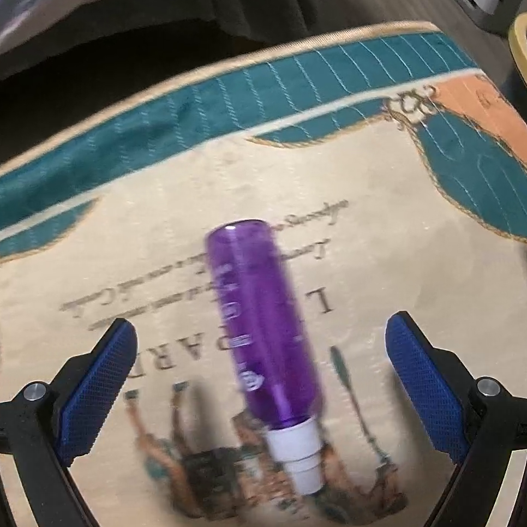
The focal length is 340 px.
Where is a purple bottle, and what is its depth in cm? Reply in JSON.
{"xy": [257, 305], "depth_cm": 13.7}
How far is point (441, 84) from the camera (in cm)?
20.5
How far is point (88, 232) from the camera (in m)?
0.182
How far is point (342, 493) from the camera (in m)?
0.122
